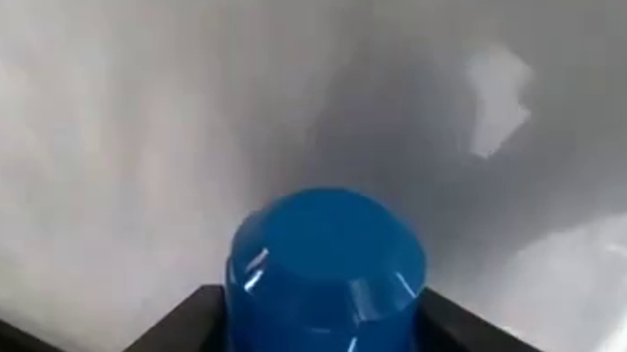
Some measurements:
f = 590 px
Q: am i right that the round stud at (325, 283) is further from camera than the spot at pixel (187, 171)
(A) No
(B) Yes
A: (A)
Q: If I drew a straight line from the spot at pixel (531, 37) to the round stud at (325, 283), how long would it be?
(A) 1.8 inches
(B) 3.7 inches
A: (A)
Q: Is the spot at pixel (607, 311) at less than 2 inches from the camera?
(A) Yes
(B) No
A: (B)
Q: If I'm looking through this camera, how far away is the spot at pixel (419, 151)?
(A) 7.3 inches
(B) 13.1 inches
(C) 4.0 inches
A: (C)
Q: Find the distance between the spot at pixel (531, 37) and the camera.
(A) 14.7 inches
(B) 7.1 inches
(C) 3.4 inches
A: (C)
